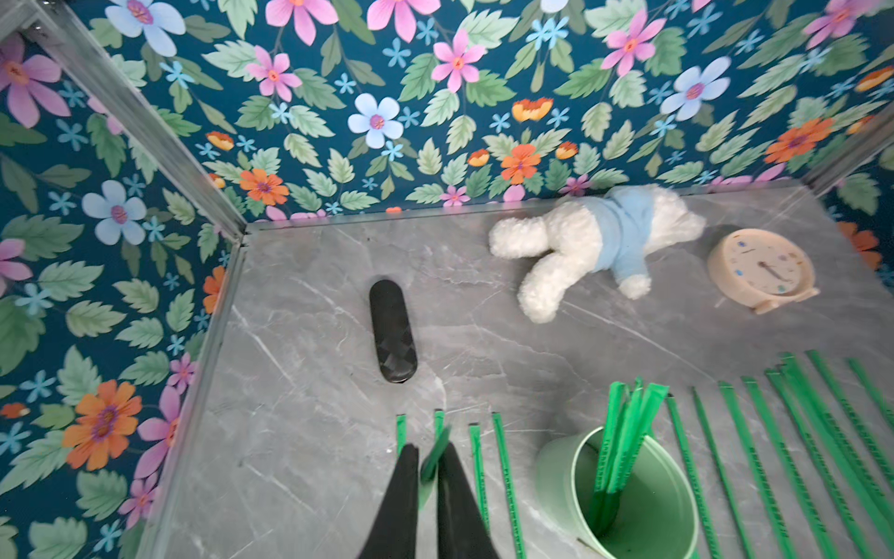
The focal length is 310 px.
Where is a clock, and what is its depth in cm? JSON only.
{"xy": [759, 266], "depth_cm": 50.0}
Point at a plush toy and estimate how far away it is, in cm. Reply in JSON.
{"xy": [600, 234], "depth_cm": 46.8}
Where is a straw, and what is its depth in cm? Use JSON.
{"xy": [796, 480], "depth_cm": 39.3}
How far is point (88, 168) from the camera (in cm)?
40.4
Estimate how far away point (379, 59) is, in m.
0.42
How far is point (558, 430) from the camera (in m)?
0.44
